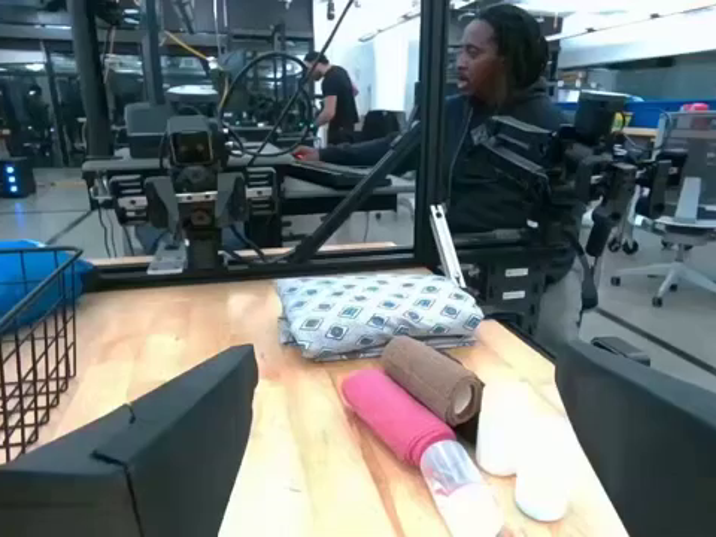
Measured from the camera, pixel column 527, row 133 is 32.8 in away.
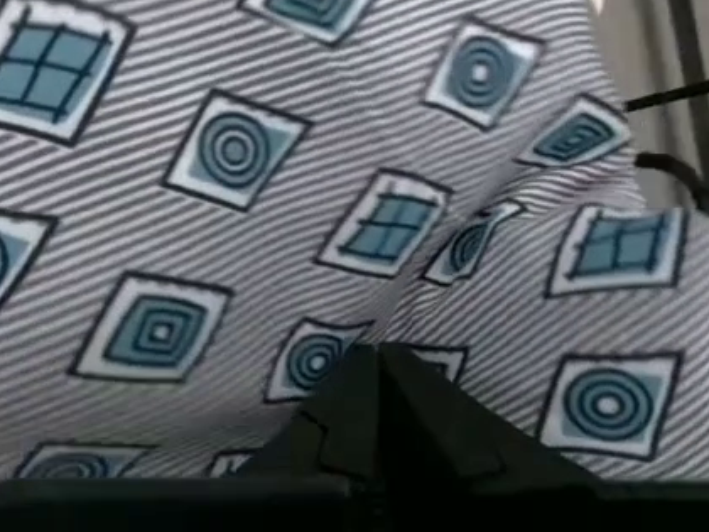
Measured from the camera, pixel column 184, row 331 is 3.6 in away.
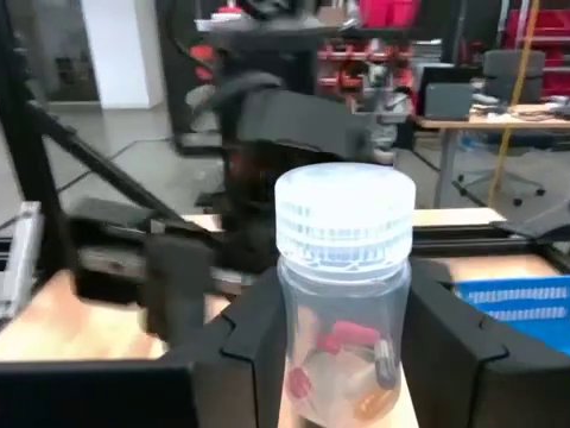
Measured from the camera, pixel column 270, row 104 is 6.2 in away.
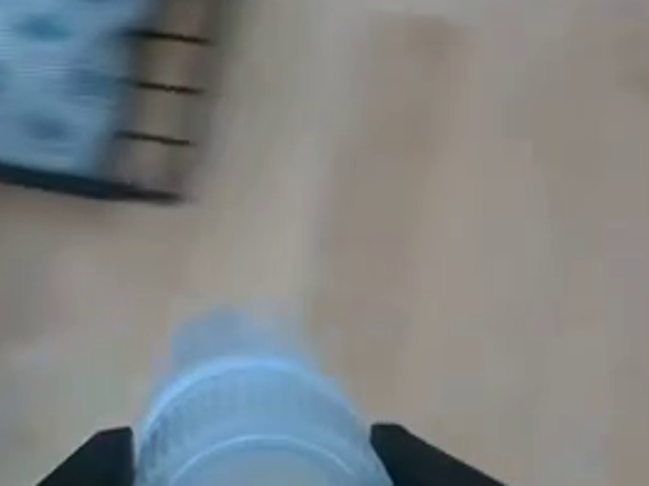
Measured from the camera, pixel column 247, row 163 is 14.5 in away.
